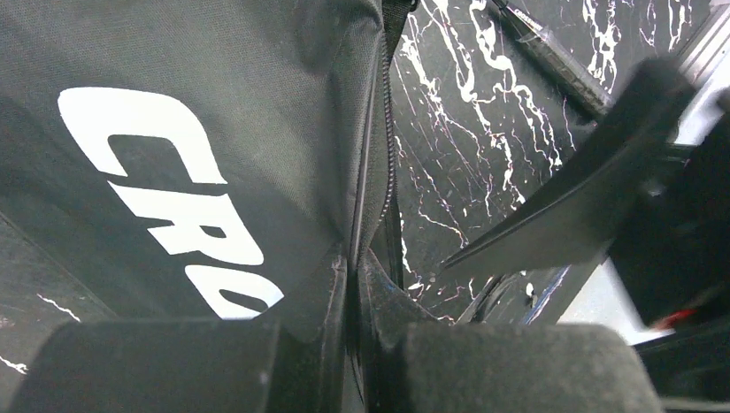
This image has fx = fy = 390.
Depth check: which is nearer the camera, the spot at pixel 685,301 or the spot at pixel 40,325?
1) the spot at pixel 685,301
2) the spot at pixel 40,325
1) the spot at pixel 685,301
Depth check: which is nearer the camera, the spot at pixel 424,248 or the spot at pixel 99,265?
1) the spot at pixel 424,248
2) the spot at pixel 99,265
2) the spot at pixel 99,265
Depth check: which is nearer the camera, the spot at pixel 266,98 or the spot at pixel 712,228?
1) the spot at pixel 266,98
2) the spot at pixel 712,228
2) the spot at pixel 712,228
Now find how far the spot at pixel 123,195 is from the spot at pixel 99,265.
1) 6 centimeters
2) 4 centimeters
2) 4 centimeters
How far from the spot at pixel 266,98 is the spot at pixel 40,325?
1) 10 centimeters
2) 6 centimeters
3) 31 centimeters
4) 18 centimeters
4) 18 centimeters
What depth does the camera see the spot at pixel 123,195 at?
1) 21 centimeters
2) 12 centimeters
1) 21 centimeters
